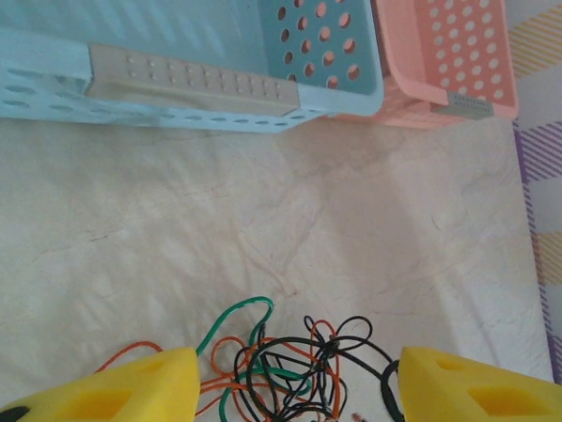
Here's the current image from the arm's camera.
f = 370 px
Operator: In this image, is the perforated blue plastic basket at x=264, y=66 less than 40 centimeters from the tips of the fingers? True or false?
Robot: True.
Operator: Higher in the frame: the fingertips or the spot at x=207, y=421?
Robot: The fingertips are higher in the frame.
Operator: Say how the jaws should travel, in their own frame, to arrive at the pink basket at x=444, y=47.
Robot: 15.3 centimeters right, 7.3 centimeters up and 35.0 centimeters forward from the fingertips.
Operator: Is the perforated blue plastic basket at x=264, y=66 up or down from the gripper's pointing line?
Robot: To aim directly at the perforated blue plastic basket at x=264, y=66, the end effector must shift, in its own frame, up.
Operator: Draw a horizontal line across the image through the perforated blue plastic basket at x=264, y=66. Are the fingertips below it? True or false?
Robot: True.
